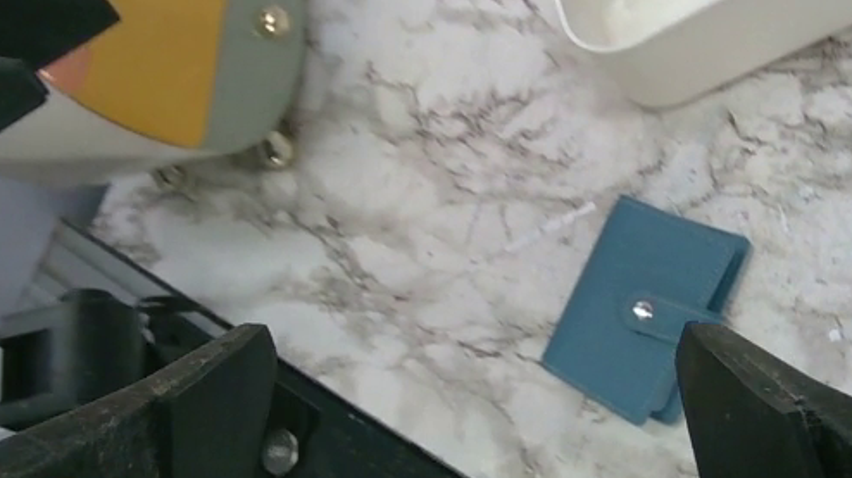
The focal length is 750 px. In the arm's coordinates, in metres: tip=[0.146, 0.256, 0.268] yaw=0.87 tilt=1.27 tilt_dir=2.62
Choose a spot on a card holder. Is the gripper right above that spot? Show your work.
Card holder: pixel (664, 263)
Going straight down, the gripper lands at: (752, 438)
Offset right in the image ≈ -0.030 m
Offset up in the image ≈ 0.088 m
Image right, in the arm's axes = (cos(yaw), sin(yaw)) = (cos(0.87), sin(0.87)) = (0.645, 0.764)
Image up, in the arm's axes = (-sin(yaw), cos(yaw)) = (-0.764, 0.645)
Move = offset right × image right + offset up × image up = -0.030 × (0.645, 0.764) + 0.088 × (-0.764, 0.645) = (-0.087, 0.034) m
New position = tip + move = (0.146, 0.256) + (-0.087, 0.034) = (0.059, 0.290) m
Distance to move = √((-0.087)² + 0.034²) = 0.093 m
Lined up (within 0.02 m)? 0.093 ≥ 0.02, so no
